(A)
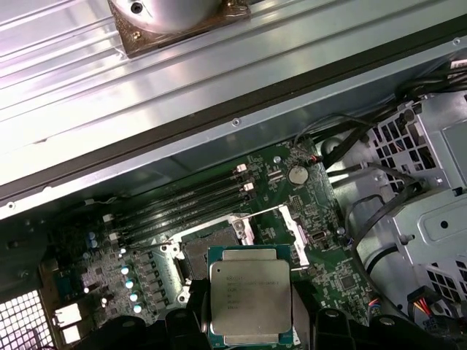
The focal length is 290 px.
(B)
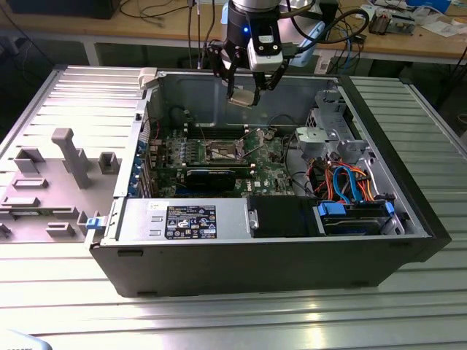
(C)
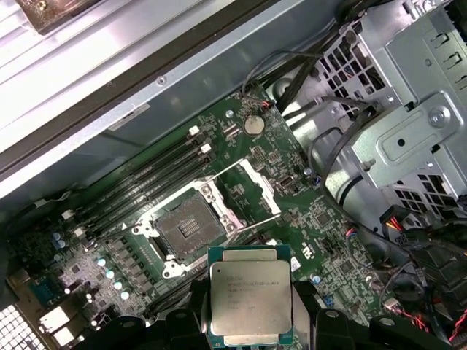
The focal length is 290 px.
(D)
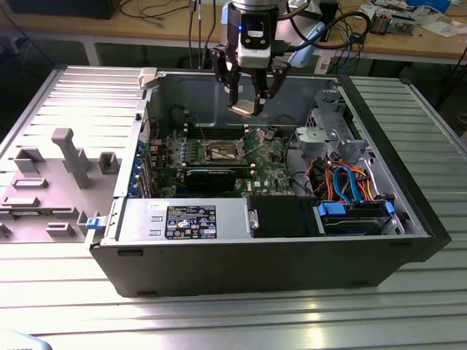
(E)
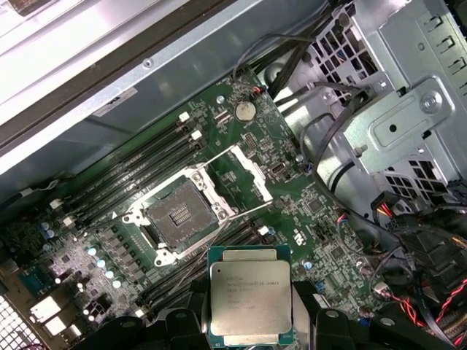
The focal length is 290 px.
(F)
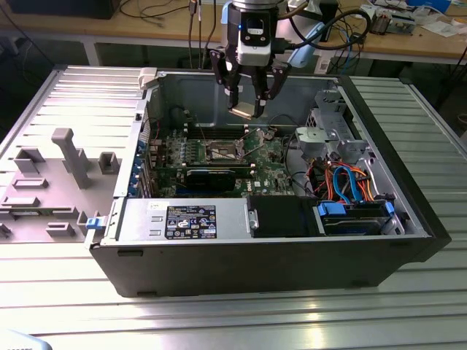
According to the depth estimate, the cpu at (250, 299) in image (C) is 146mm from the camera.
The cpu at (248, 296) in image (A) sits 149mm from the camera.
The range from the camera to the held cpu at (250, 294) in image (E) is 146mm.
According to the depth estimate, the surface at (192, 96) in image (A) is 336mm from the camera.
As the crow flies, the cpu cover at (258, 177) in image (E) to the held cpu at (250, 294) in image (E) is 166mm.
